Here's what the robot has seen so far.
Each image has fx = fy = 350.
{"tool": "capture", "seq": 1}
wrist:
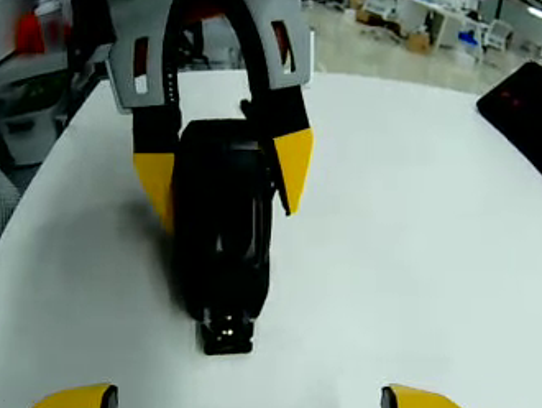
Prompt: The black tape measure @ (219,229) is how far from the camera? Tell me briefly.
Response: Estimated at 5.8 inches.

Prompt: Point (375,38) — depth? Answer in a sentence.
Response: It's roughly 137.3 inches from the lens.

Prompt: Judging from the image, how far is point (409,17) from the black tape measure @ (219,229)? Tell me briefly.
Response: Roughly 171.0 inches in a straight line.

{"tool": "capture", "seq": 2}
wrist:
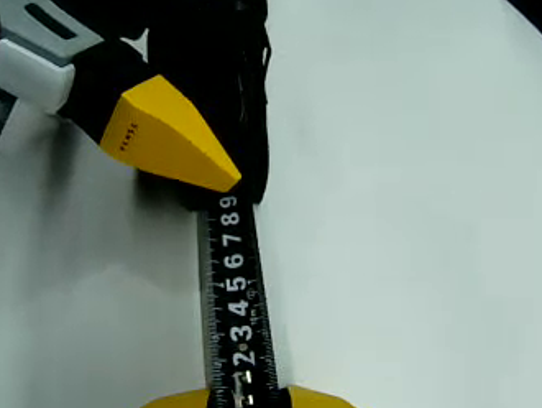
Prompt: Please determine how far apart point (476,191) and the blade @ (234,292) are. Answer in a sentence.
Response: I get 5.6 inches.

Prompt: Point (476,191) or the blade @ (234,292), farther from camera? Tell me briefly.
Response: point (476,191)

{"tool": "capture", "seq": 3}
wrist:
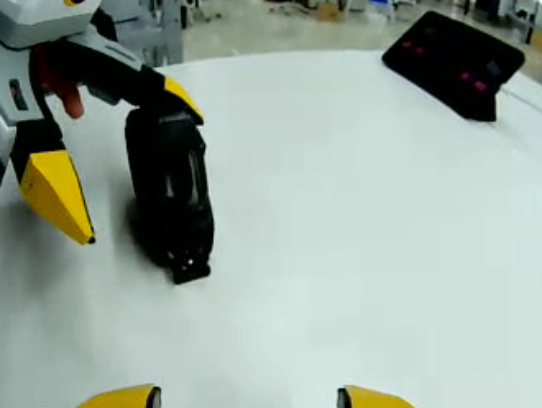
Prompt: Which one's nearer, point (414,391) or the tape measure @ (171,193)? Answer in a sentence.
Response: It looks like point (414,391) is nearer.

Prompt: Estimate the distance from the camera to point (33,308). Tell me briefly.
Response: Roughly 7.1 inches from the viewpoint.

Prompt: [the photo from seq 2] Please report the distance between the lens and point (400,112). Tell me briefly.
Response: Somewhere near 7.7 inches.

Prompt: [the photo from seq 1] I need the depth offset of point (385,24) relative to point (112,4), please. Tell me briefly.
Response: 145.1 inches farther.

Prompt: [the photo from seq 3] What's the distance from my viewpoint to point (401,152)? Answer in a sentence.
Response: It's about 12.8 inches away.

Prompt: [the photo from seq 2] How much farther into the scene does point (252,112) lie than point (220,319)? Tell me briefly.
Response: Roughly 1.2 inches farther from the camera.

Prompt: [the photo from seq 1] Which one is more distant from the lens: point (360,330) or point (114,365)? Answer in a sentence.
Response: Point (360,330), it's more distant.

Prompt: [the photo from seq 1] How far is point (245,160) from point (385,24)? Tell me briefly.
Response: Best guess: 179.4 inches.

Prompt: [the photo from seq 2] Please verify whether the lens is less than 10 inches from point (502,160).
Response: Yes.

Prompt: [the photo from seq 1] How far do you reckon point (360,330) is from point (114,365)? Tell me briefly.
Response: Roughly 5.1 inches in a straight line.

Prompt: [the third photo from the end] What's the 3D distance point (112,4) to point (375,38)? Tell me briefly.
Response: Best guess: 157.4 inches.

